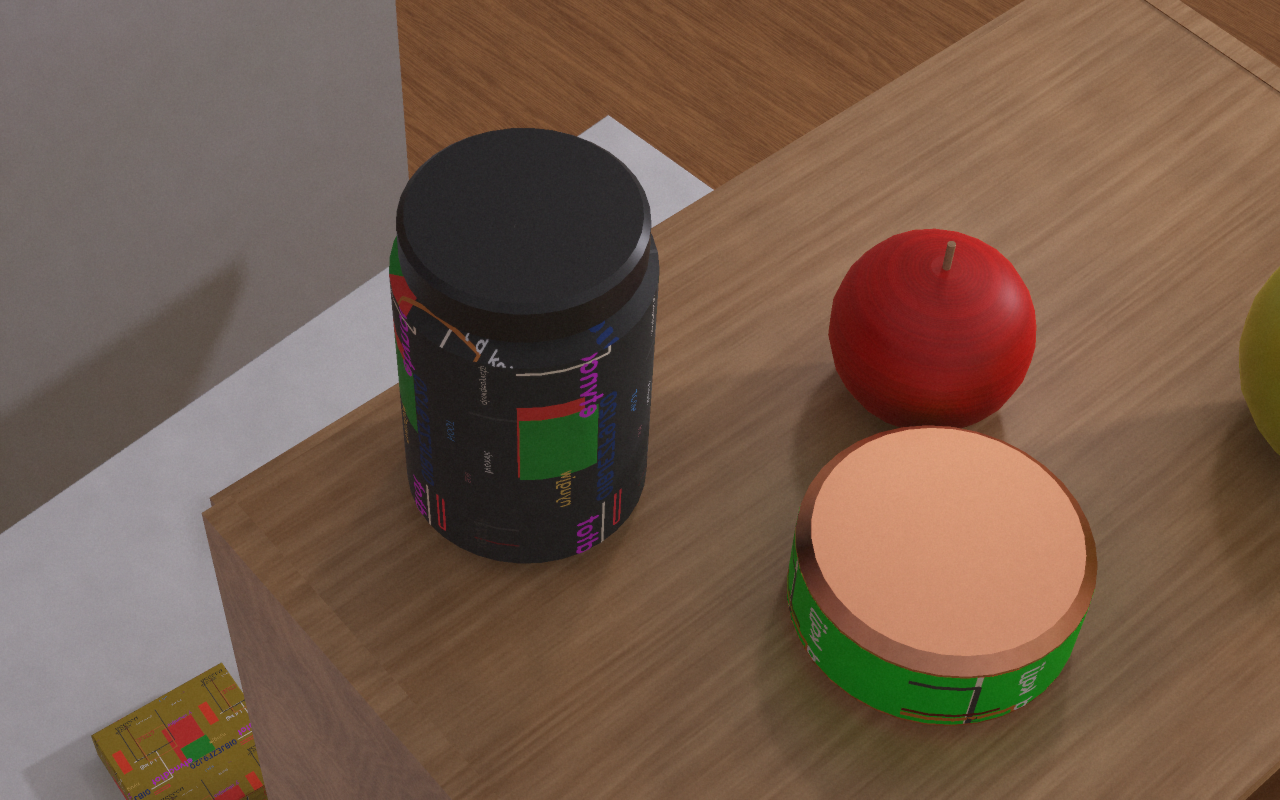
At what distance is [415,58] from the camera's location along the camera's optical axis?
9.037ft

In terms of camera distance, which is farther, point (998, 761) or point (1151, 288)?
point (1151, 288)

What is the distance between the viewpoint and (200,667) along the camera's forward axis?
1.15m

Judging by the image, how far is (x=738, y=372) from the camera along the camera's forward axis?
0.65m

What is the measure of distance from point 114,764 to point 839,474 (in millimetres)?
633

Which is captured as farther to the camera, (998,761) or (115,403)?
(115,403)

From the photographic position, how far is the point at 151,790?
1.08 metres

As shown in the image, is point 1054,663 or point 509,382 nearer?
point 509,382

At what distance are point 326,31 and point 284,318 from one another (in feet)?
0.93

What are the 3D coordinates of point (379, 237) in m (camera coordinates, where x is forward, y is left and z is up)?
(1.764, 0.226, 0.141)

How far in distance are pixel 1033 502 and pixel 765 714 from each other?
0.10 m

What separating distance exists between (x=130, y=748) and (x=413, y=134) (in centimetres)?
165.9

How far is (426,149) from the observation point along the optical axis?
264.9 cm

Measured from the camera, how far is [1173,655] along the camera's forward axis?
23.20 inches

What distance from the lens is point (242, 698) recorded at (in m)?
1.12

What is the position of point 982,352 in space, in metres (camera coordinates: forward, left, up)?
(0.596, -0.100, 0.014)

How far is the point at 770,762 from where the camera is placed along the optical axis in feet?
1.85
